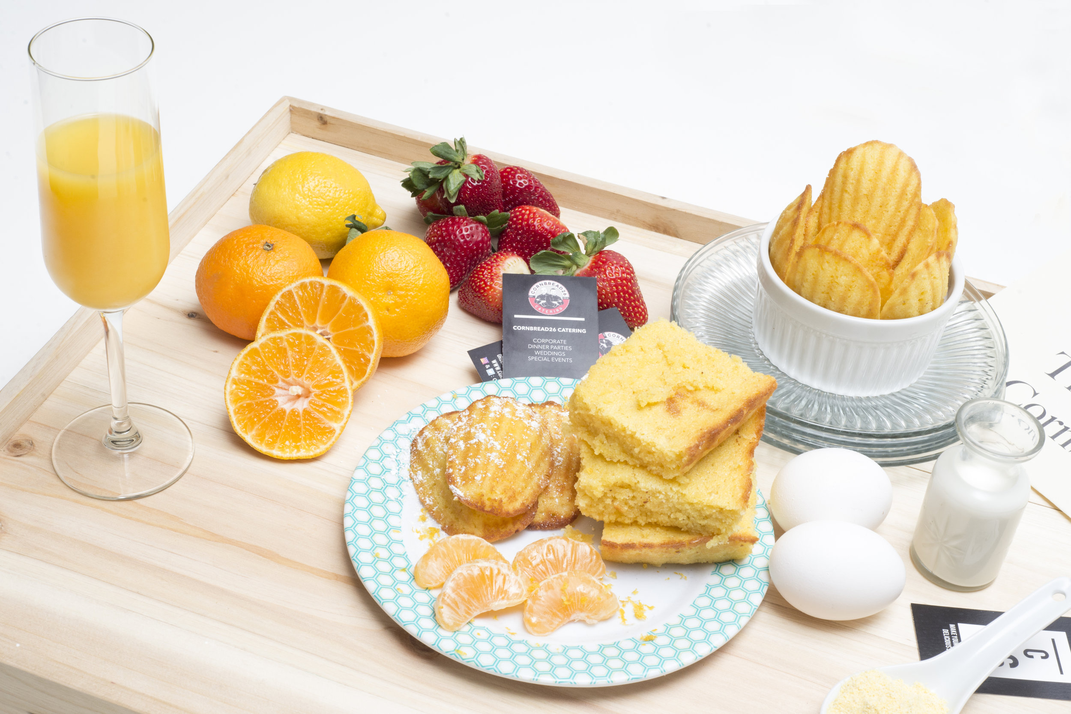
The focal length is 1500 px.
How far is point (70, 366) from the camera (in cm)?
79.4
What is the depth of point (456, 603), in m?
0.658
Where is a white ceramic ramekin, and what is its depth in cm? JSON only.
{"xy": [844, 336], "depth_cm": 74.8}
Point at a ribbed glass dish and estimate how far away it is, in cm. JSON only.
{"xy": [834, 413], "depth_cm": 77.2}
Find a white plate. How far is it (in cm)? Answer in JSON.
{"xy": [500, 640], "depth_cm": 66.0}
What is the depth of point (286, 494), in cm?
74.3
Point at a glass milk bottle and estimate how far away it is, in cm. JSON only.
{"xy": [976, 496], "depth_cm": 67.7}
